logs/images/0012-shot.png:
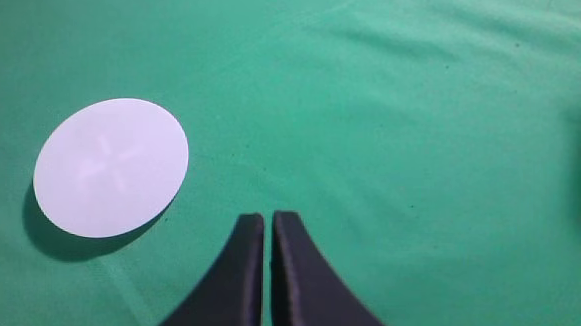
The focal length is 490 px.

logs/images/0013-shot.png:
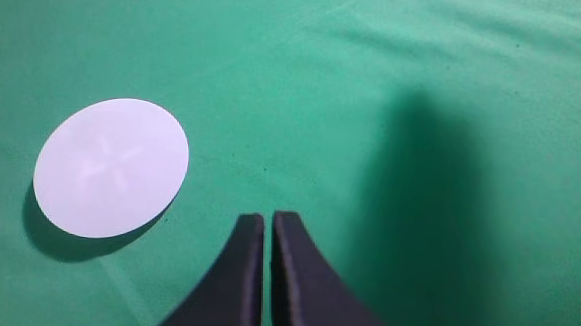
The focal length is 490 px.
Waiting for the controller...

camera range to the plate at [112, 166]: 38.2 centimetres
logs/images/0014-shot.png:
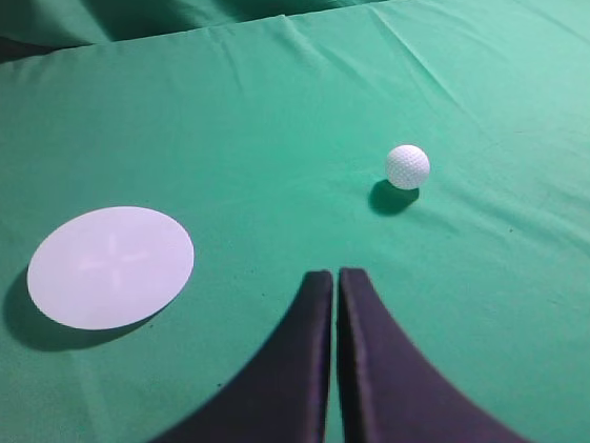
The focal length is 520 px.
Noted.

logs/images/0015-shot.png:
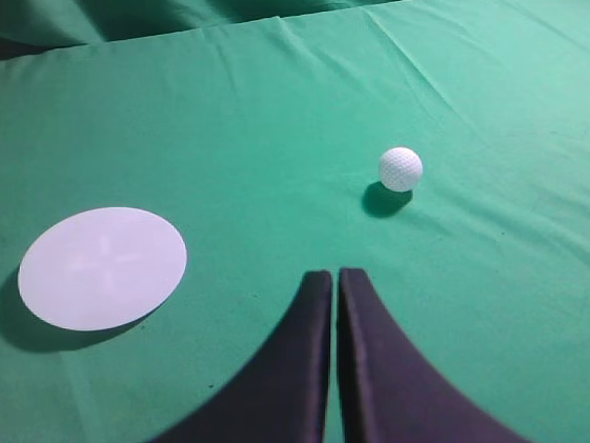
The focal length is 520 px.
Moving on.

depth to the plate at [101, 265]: 40.0 centimetres
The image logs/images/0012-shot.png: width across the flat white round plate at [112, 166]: 11.8 centimetres
